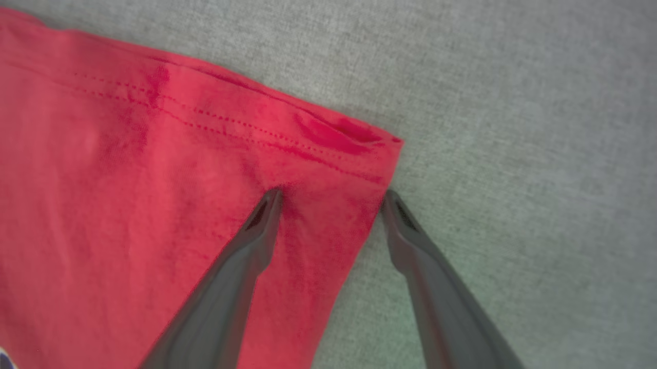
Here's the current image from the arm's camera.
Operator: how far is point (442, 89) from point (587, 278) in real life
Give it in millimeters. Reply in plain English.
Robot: Roughly 95 millimeters in a straight line.
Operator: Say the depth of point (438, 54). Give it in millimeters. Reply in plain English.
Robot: About 87 millimeters from the camera.
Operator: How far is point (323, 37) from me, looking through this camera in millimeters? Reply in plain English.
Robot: 90 millimeters, roughly.
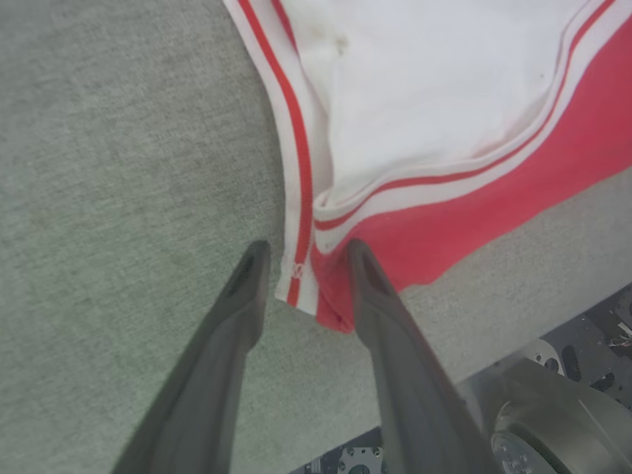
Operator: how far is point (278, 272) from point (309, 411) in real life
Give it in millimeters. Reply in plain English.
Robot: Roughly 65 millimeters in a straight line.
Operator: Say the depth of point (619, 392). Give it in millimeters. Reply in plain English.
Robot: About 487 millimeters from the camera.
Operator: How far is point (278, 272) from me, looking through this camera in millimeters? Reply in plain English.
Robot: 124 millimeters, roughly.
